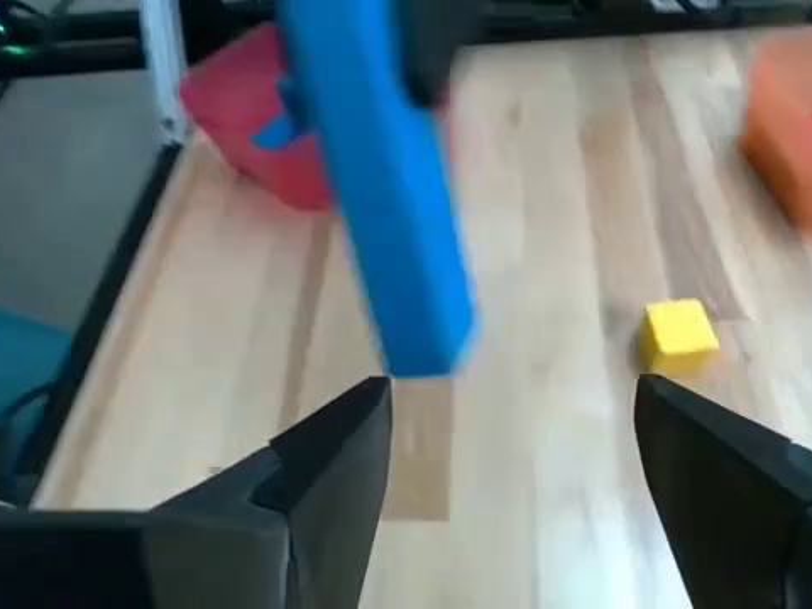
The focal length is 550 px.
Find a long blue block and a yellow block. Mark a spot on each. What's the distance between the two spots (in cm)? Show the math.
Long blue block: at (376, 132), depth ≈ 8.9 cm
Yellow block: at (677, 339), depth ≈ 28.5 cm
Offset across the image ≈ 13.6 cm
Depth offset = 28.5 − 8.9 = 19.6 cm
Straight-line distance = √(offset across the image² + depth offset²) = √(13.6² + 19.6²) = 23.9 cm
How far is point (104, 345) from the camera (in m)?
0.351
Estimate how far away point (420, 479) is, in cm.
28.8
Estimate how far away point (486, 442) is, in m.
0.295
